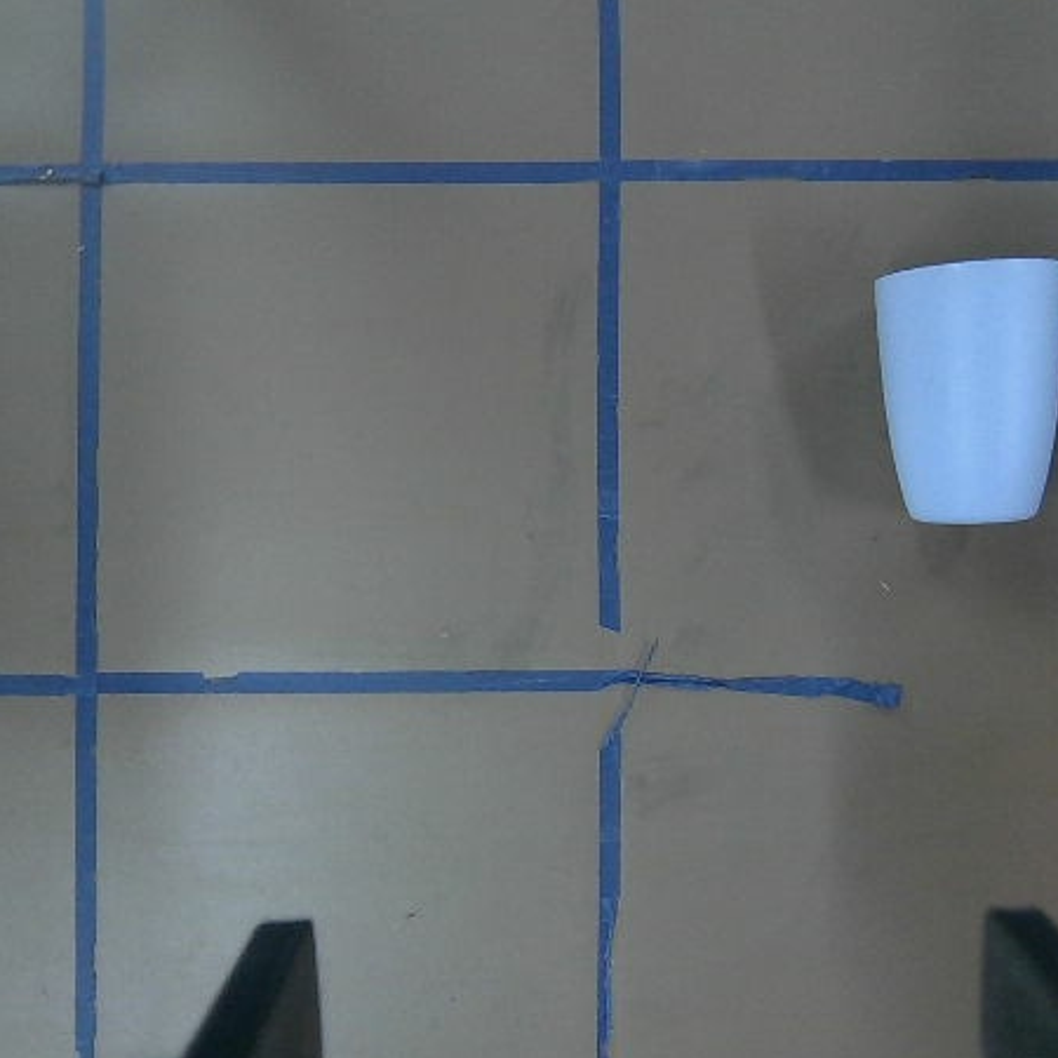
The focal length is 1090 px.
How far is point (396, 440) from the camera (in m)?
0.513
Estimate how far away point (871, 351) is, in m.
0.516
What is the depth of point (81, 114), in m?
0.512
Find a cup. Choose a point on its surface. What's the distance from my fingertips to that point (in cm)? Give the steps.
Where the fingertips would meet: pixel (643, 939), depth ≈ 16.0 cm
Cup: pixel (969, 389), depth ≈ 45.1 cm
Ahead = object depth − fingertip depth = 45.1 − 16.0 = 29.1 cm
Right of the fingertips ≈ 15.7 cm
Down from the fingertips ≈ -12.3 cm
Distance = √(ahead² + right² + down²) = √(29.1² + 15.7² + (-12.3)²) = 35.3 cm
